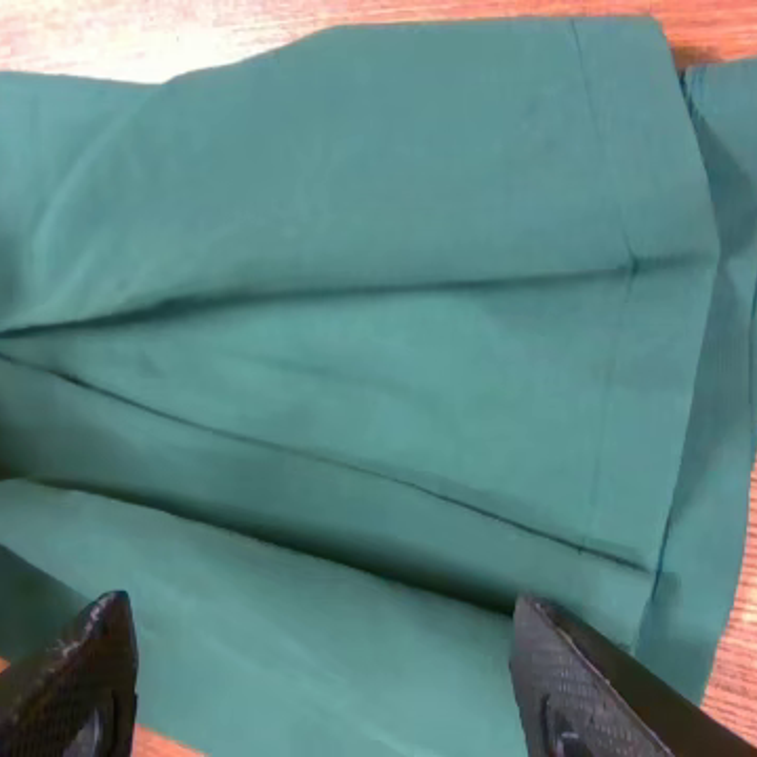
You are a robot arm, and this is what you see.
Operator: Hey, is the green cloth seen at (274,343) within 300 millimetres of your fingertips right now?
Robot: yes
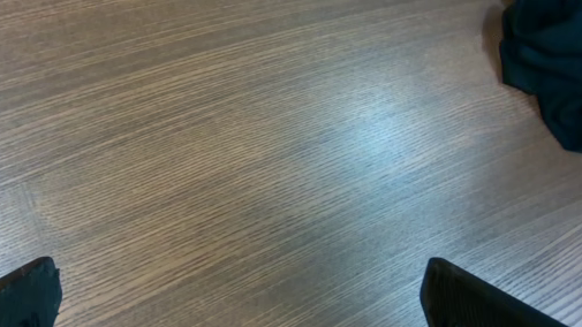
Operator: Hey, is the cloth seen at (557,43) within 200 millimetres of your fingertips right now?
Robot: no
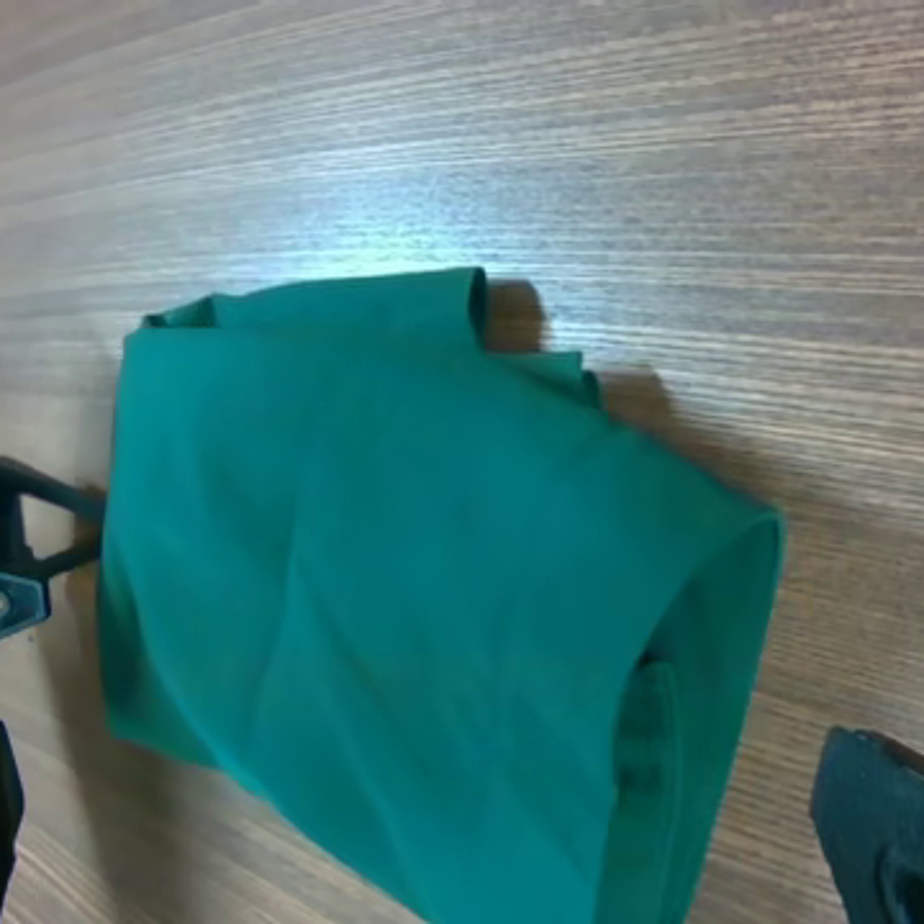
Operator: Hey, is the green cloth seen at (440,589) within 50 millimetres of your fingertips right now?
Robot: no
